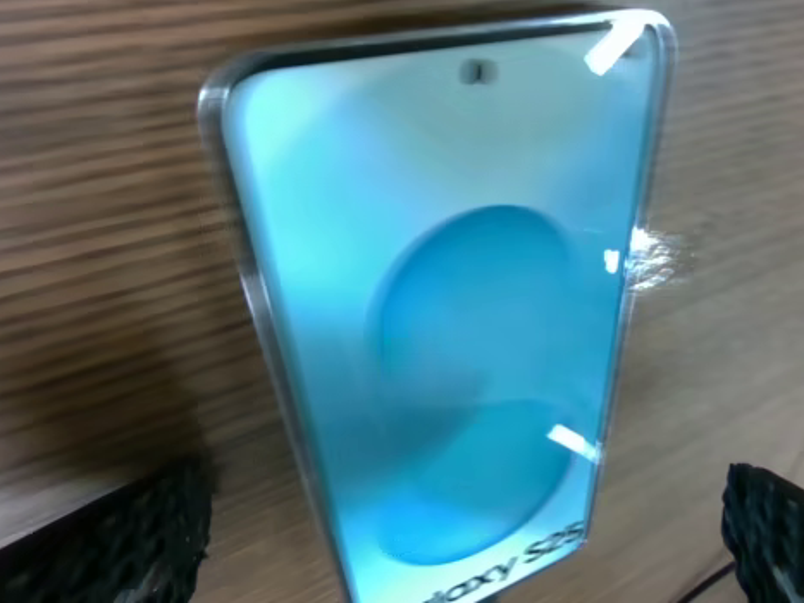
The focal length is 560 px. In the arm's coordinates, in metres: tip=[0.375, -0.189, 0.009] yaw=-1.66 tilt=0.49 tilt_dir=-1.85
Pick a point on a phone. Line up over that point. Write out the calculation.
Phone: pixel (432, 154)
Going straight down, the gripper lands at: (425, 422)
Error right in the image ≈ 0.002 m
Error up in the image ≈ 0.053 m
Image right, in the arm's axes = (cos(yaw), sin(yaw)) = (cos(-1.66), sin(-1.66)) = (-0.089, -0.996)
Image up, in the arm's axes = (-sin(yaw), cos(yaw)) = (0.996, -0.089)
Move = error right * image right + error up * image up = 0.002 * (-0.089, -0.996) + 0.053 * (0.996, -0.089) = (0.053, -0.007) m
New position = tip + move = (0.375, -0.189) + (0.053, -0.007) = (0.428, -0.196) m
Distance to move = sqrt(0.053^2 + (-0.007)^2) = 0.053 m
Lined up already (within 0.02 m)? 0.053 >= 0.02, so no
